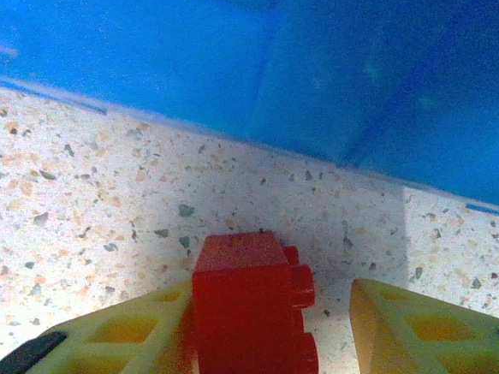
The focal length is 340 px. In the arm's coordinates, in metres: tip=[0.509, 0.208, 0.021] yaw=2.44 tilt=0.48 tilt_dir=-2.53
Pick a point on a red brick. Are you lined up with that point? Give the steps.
Red brick: pixel (247, 293)
Where the gripper would land: (279, 296)
Error right in the image ≈ -0.010 m
Error up in the image ≈ 0.011 m
Image right, in the arm's axes = (cos(yaw), sin(yaw)) = (cos(2.44), sin(2.44)) = (-0.764, 0.645)
Image up, in the arm's axes = (-sin(yaw), cos(yaw)) = (-0.645, -0.764)
Move = error right · image right + error up · image up = -0.010 · (-0.764, 0.645) + 0.011 · (-0.645, -0.764) = (0.001, -0.015) m
New position = tip + move = (0.509, 0.208) + (0.001, -0.015) = (0.510, 0.193) m
Distance to move = √(0.001² + (-0.015)²) = 0.015 m
Lined up (within 0.02 m)? 0.015 < 0.02, so yes
